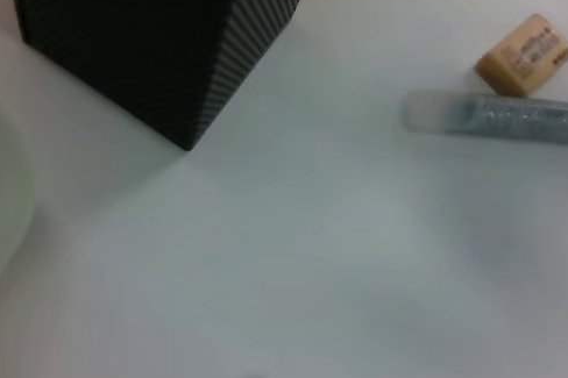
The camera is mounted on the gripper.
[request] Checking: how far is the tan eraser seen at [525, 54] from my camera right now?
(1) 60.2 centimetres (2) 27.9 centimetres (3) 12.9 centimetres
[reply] 2
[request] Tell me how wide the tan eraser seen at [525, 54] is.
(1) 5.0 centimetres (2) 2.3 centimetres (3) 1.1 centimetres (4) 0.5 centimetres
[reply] 2
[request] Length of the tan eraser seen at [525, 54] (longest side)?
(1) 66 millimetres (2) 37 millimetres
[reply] 2
